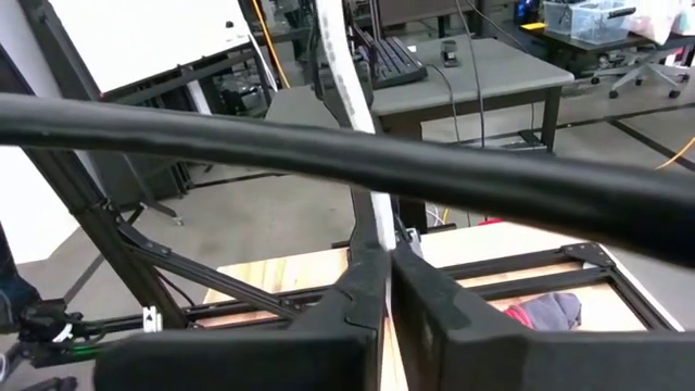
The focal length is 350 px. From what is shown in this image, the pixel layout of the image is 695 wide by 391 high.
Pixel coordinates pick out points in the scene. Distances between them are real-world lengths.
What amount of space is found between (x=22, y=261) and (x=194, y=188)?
1120mm

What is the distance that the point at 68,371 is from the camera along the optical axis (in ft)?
4.889

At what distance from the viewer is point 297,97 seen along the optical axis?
1208 millimetres

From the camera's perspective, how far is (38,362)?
2.016 feet

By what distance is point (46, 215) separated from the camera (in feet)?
7.654

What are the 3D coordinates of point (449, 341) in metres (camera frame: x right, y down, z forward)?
(0.016, 0.024, 0.057)

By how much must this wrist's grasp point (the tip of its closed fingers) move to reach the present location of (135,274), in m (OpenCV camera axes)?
(-0.335, 0.097, 0.405)

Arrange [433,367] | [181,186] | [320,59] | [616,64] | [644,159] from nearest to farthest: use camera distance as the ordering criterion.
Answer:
[433,367], [320,59], [644,159], [181,186], [616,64]

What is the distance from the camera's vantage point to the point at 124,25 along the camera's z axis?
2.079 m

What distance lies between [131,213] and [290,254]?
1.491 m

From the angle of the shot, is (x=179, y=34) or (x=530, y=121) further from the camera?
(x=530, y=121)

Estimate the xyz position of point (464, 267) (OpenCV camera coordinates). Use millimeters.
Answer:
(194, 126, 619)

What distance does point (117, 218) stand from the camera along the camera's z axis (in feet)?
1.548

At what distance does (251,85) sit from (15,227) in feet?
6.935

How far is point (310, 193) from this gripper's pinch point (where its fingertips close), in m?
2.299

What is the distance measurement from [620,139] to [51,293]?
3.704 metres

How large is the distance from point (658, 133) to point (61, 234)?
4.189 meters

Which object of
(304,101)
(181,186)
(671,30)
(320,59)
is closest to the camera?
(320,59)

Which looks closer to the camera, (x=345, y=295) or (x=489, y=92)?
(x=345, y=295)

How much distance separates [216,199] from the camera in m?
2.543

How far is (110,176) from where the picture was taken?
2.396 m

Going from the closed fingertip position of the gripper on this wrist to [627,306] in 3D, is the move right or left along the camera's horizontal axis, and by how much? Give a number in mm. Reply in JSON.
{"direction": "right", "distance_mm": 398}

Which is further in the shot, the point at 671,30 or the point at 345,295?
the point at 671,30

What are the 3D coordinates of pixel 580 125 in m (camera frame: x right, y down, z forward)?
(1.713, -0.538, 2.635)

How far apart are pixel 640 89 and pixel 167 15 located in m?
3.708

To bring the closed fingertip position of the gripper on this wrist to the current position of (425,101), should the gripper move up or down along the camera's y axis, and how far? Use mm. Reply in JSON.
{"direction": "up", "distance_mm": 231}

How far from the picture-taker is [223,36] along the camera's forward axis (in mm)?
2604
